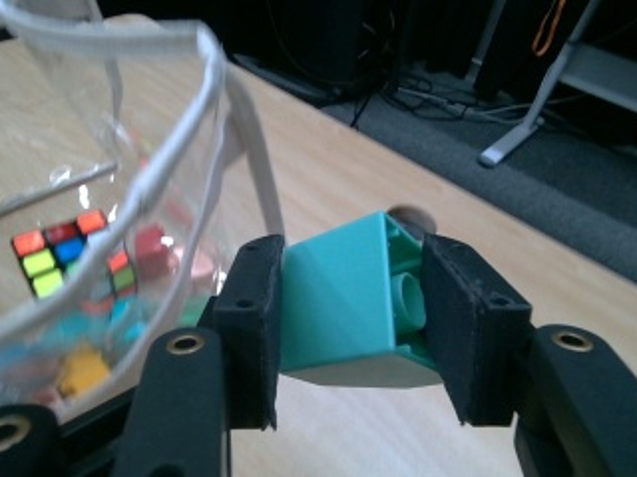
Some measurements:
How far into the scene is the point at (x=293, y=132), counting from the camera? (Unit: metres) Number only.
0.49
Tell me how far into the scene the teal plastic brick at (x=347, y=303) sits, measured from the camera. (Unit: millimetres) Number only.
91
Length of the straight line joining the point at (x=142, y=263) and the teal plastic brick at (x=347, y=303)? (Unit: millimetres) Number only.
241
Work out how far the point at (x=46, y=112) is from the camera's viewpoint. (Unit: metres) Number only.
0.45
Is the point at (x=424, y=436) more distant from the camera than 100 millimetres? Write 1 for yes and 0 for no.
1
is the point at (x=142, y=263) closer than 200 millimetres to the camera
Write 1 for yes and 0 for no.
0
